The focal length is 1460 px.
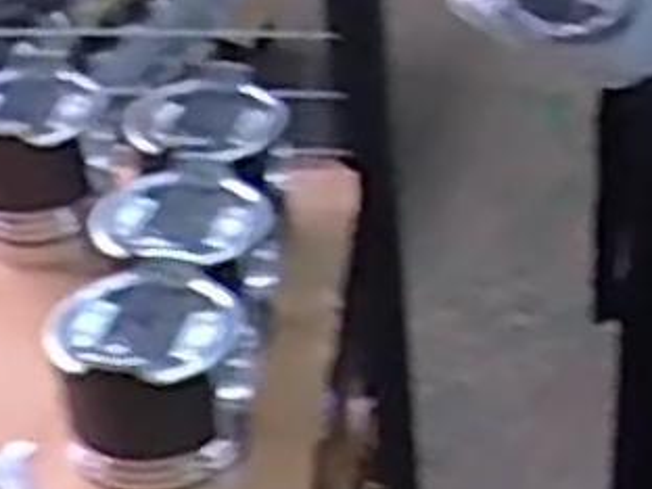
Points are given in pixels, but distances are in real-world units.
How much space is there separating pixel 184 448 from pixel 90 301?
9.4 centimetres

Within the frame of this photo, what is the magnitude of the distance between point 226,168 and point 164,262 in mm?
99

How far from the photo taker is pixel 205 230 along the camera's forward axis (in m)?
0.866

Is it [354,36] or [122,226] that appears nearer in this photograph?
[122,226]

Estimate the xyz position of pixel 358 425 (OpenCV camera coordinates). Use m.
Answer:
(0.026, 0.144, 1.162)

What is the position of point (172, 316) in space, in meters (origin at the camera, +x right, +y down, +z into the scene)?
(-0.083, 0.039, 0.802)

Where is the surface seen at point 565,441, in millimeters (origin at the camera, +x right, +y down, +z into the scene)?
(310, 256, 1865)

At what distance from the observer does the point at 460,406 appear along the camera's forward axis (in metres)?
1.876

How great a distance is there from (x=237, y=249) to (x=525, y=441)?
110.7 centimetres

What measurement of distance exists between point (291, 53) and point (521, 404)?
969 millimetres

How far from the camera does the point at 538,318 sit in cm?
218.4

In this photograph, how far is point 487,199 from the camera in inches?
87.94

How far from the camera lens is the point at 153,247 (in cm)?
84.7

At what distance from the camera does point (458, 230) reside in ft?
7.267

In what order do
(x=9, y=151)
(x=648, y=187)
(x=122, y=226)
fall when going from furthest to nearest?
(x=648, y=187) > (x=9, y=151) > (x=122, y=226)

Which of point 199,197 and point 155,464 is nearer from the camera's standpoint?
point 155,464

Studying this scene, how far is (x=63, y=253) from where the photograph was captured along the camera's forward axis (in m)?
0.961

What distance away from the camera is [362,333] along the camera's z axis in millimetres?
1145

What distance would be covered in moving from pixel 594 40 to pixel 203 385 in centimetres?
26.8

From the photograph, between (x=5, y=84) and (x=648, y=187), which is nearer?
(x=5, y=84)

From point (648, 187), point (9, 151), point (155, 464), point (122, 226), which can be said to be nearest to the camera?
point (155, 464)

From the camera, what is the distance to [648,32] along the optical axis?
0.762 metres

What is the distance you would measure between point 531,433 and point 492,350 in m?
0.319
